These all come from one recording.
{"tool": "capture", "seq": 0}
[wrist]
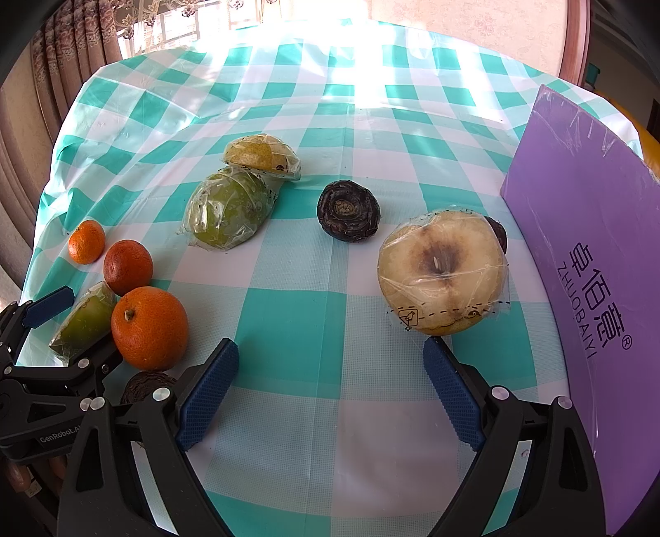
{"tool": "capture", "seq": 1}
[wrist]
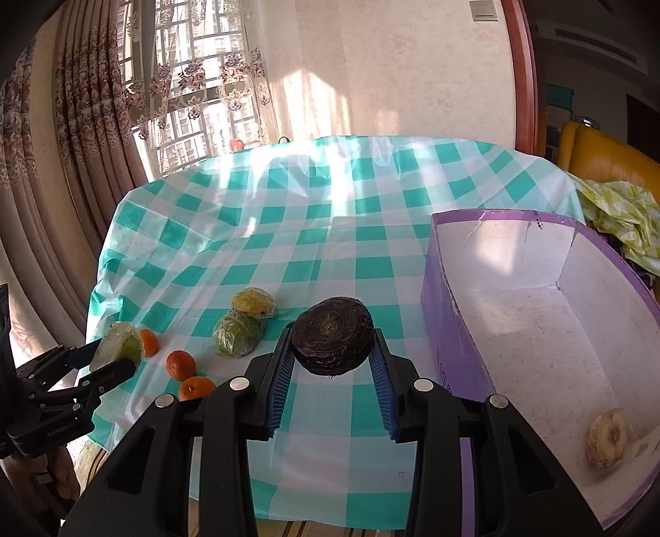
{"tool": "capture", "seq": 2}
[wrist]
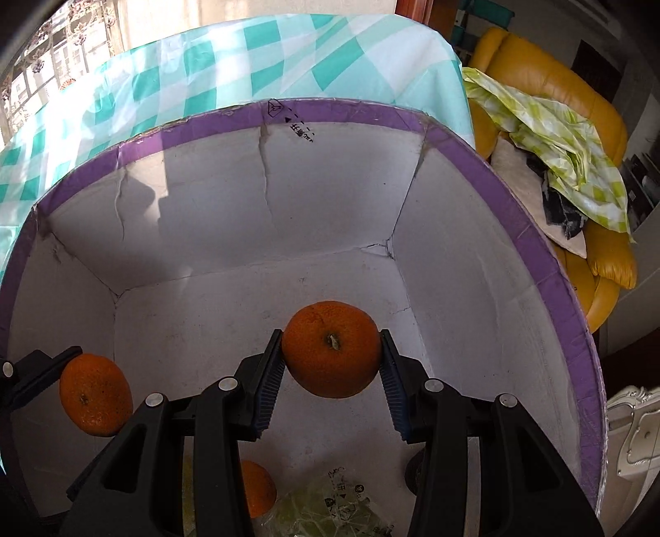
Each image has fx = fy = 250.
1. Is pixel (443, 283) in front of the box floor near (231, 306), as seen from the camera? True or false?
True.
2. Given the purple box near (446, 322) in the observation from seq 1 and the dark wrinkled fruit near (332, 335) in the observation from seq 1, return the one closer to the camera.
dark wrinkled fruit
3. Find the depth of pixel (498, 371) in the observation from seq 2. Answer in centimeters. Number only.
9.9
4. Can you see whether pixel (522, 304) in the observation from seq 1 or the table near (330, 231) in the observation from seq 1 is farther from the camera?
table near (330, 231) in the observation from seq 1
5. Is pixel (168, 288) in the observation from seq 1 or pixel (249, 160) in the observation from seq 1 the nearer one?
pixel (168, 288) in the observation from seq 1
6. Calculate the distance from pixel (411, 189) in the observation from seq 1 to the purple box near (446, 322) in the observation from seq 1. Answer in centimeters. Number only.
45.9
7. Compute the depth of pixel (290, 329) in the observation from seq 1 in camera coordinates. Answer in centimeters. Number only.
11.6
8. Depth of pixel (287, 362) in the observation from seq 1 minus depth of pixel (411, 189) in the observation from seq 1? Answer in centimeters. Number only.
-45.1
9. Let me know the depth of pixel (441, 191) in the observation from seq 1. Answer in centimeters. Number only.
52.1
